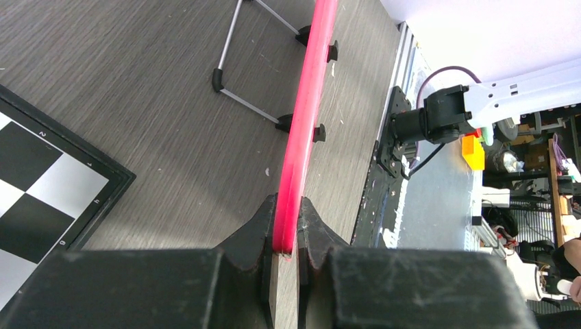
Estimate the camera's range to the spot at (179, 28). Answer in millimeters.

316 mm.

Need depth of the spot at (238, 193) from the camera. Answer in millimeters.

340 mm.

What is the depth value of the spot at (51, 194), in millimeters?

209 mm.

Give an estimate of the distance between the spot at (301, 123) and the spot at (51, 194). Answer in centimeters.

20.6 cm.

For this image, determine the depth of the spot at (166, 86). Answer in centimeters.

29.8 cm.

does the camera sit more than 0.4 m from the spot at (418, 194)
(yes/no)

Yes.

